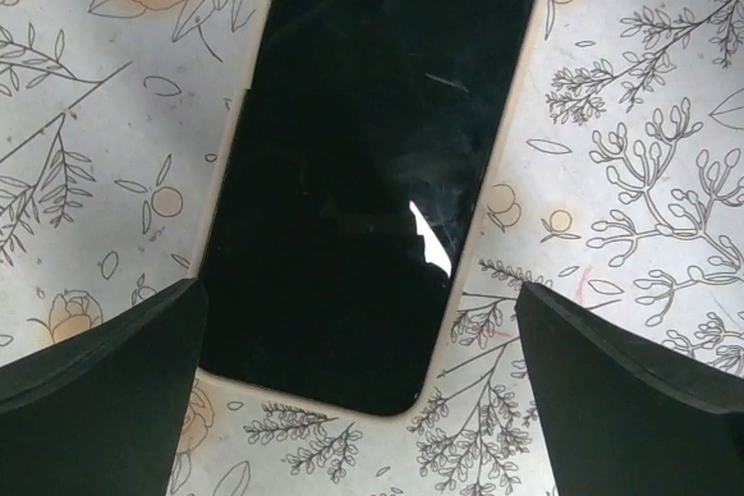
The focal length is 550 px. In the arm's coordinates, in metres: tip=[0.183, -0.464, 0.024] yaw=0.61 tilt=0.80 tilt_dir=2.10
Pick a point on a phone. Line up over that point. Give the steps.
Phone: at (367, 124)
Where the gripper would land: (361, 282)
Error right in the image ~ 0.002 m
Error up in the image ~ 0.046 m
Image right, in the arm's axes = (cos(yaw), sin(yaw)) = (cos(0.61), sin(0.61)) = (0.820, 0.573)
Image up, in the arm's axes = (-sin(yaw), cos(yaw)) = (-0.573, 0.820)
Move = error right * image right + error up * image up = 0.002 * (0.820, 0.573) + 0.046 * (-0.573, 0.820) = (-0.025, 0.039) m
New position = tip + move = (0.183, -0.464) + (-0.025, 0.039) = (0.158, -0.425) m
Length of the move = sqrt((-0.025)**2 + 0.039**2) = 0.046 m
Already lined up (within 0.02 m)? 0.046 >= 0.02, so no
